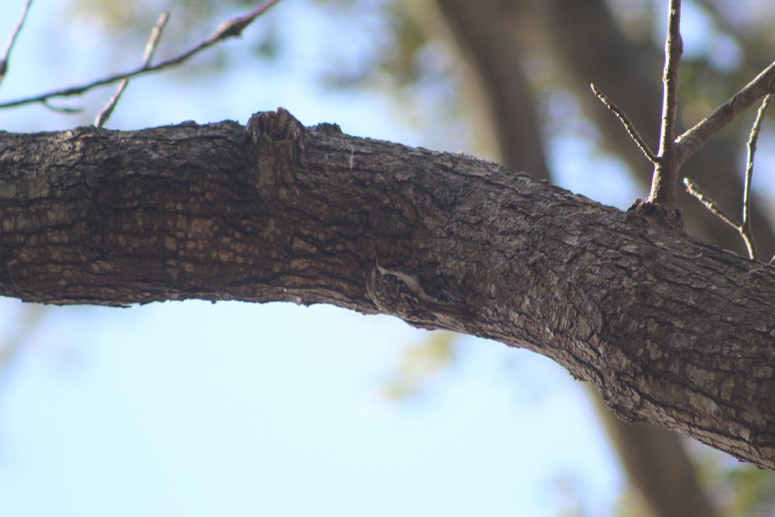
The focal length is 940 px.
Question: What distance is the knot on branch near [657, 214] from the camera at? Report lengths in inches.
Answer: 36.0in, roughly.

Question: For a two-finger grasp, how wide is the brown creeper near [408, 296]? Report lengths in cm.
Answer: The brown creeper near [408, 296]: about 4.4cm.

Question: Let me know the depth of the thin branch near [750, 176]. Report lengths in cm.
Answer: I'd say 101.1cm.

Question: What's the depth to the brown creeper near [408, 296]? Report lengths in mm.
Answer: Approximately 971mm.

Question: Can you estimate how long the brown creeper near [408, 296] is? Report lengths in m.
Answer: It's 0.118m long.

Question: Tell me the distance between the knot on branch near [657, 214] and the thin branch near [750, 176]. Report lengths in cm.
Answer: Roughly 16.8cm in a straight line.

